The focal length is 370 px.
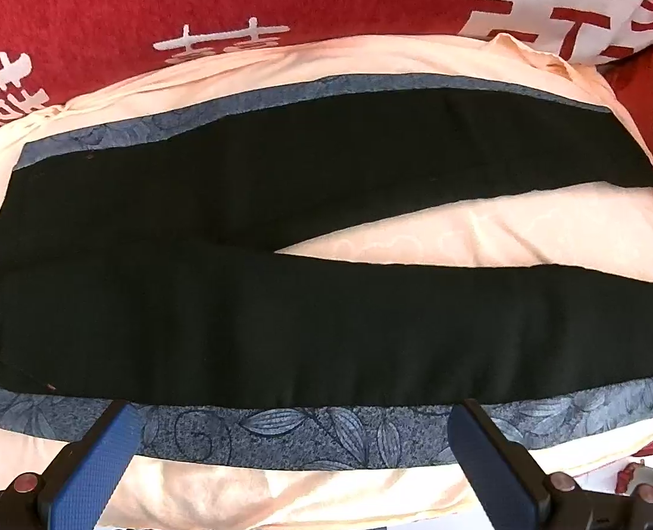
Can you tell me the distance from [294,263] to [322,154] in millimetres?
111

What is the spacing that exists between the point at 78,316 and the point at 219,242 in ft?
0.440

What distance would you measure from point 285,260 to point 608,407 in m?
0.296

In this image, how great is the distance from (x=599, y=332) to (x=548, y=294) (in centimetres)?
6.6

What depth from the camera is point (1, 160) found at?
36.3 cm

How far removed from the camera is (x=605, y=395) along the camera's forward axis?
0.756 ft

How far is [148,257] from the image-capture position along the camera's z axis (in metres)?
0.269

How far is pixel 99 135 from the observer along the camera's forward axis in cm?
34.7

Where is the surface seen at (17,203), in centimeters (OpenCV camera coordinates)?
(-35.3, -8.1, 31.3)

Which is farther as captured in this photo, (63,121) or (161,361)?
(63,121)

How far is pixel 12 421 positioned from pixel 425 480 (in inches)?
14.30

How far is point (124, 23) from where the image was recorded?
0.953ft

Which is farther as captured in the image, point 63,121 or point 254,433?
point 63,121

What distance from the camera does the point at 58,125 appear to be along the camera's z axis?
379 millimetres

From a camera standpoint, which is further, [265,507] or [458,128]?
[458,128]

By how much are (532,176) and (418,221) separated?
132 mm

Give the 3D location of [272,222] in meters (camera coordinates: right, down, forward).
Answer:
(-0.041, -0.033, 0.285)

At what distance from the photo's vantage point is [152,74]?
0.366 metres

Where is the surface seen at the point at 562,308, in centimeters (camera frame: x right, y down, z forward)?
(17.9, 2.9, 23.7)

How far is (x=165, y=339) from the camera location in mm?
243

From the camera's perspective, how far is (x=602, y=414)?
9.02 inches
